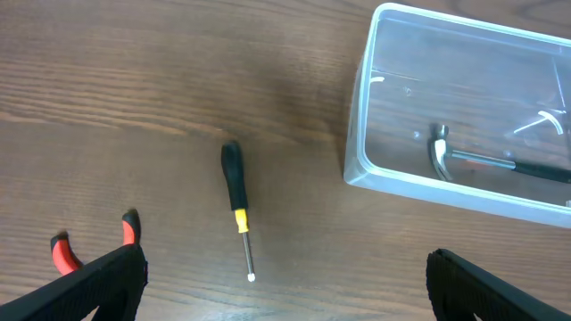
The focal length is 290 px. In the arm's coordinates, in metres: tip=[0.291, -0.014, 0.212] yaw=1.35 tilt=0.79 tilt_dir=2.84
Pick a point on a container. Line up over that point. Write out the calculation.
Container: pixel (467, 75)
Going straight down, the gripper lands at: (268, 261)
Offset right in the picture: about 0.253 m
Offset up in the picture: about 0.230 m
Picture right, in the arm's axes = (cos(yaw), sin(yaw)) = (cos(1.35), sin(1.35)) = (0.219, 0.976)
Picture up, in the arm's axes = (-sin(yaw), cos(yaw)) = (-0.976, 0.219)
Move = offset right * picture right + offset up * picture up = 0.253 * (0.219, 0.976) + 0.230 * (-0.976, 0.219) = (-0.169, 0.297) m
Goal = tip + move = (0.291, -0.014) + (-0.169, 0.297) = (0.122, 0.283) m
Distance to move = sqrt((-0.169)^2 + 0.297^2) = 0.342 m
Lined up already (within 0.02 m)? 0.342 >= 0.02, so no
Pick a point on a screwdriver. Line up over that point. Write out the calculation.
Screwdriver: pixel (233, 168)
Going straight down, the gripper lands at: (268, 261)
Offset right in the picture: about -0.041 m
Offset up in the picture: about 0.097 m
Picture right, in the arm's axes = (cos(yaw), sin(yaw)) = (cos(1.35), sin(1.35)) = (0.219, 0.976)
Picture up, in the arm's axes = (-sin(yaw), cos(yaw)) = (-0.976, 0.219)
Move = offset right * picture right + offset up * picture up = -0.041 * (0.219, 0.976) + 0.097 * (-0.976, 0.219) = (-0.104, -0.019) m
Goal = tip + move = (0.291, -0.014) + (-0.104, -0.019) = (0.187, -0.033) m
Distance to move = sqrt((-0.104)^2 + (-0.019)^2) = 0.106 m
Lined up already (within 0.02 m)? 0.106 >= 0.02, so no
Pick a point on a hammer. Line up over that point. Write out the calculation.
Hammer: pixel (441, 151)
Going straight down, the gripper lands at: (268, 261)
Offset right in the picture: about 0.203 m
Offset up in the picture: about 0.126 m
Picture right, in the arm's axes = (cos(yaw), sin(yaw)) = (cos(1.35), sin(1.35)) = (0.219, 0.976)
Picture up, in the arm's axes = (-sin(yaw), cos(yaw)) = (-0.976, 0.219)
Move = offset right * picture right + offset up * picture up = 0.203 * (0.219, 0.976) + 0.126 * (-0.976, 0.219) = (-0.079, 0.226) m
Goal = tip + move = (0.291, -0.014) + (-0.079, 0.226) = (0.212, 0.212) m
Distance to move = sqrt((-0.079)^2 + 0.226^2) = 0.239 m
Lined up already (within 0.02 m)? 0.239 >= 0.02, so no
